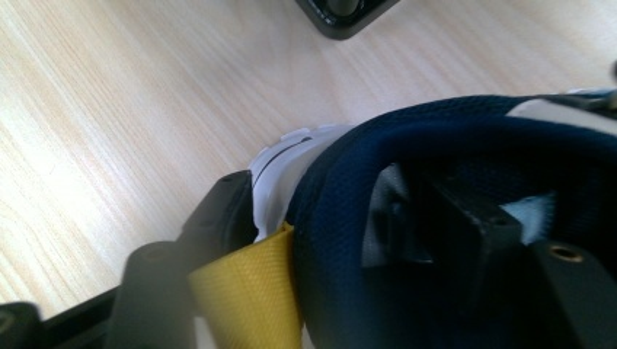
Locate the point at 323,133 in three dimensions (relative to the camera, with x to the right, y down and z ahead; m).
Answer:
(0.008, -0.020, 0.154)

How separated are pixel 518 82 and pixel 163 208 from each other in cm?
18.7

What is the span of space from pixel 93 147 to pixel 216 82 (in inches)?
2.82

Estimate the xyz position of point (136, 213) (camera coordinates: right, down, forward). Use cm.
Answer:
(-8.7, 2.0, 16.0)

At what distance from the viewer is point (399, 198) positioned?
9.7 cm

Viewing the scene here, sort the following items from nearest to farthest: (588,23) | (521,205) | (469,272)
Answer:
(469,272) → (521,205) → (588,23)

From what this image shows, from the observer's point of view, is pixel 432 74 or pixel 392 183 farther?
pixel 432 74

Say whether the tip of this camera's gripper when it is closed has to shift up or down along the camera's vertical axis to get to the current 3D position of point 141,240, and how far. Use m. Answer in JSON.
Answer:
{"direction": "down", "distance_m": 0.027}

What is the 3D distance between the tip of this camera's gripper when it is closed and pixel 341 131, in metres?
0.05

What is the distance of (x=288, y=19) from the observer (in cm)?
15.8

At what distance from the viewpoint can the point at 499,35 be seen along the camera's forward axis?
15.4 centimetres

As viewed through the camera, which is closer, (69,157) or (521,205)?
(521,205)

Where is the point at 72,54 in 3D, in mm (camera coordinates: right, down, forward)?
(-122, -62, 162)

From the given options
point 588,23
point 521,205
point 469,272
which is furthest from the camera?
point 588,23

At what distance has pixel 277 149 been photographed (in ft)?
0.51

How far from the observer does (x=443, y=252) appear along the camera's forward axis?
82 mm

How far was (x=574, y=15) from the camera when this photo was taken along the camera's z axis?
0.15 meters

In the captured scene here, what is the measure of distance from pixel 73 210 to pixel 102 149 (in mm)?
35

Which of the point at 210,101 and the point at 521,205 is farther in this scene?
the point at 210,101

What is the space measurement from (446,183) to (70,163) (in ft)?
0.58

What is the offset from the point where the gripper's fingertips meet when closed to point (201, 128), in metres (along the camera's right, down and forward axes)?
(-0.063, -0.029, 0.047)

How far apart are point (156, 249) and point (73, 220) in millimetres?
131

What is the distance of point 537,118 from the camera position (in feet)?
0.24

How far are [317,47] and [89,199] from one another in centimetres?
14.0

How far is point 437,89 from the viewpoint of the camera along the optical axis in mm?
155

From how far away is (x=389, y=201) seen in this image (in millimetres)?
97

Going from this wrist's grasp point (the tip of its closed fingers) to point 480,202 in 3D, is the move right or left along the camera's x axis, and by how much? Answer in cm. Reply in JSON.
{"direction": "right", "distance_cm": 3.2}
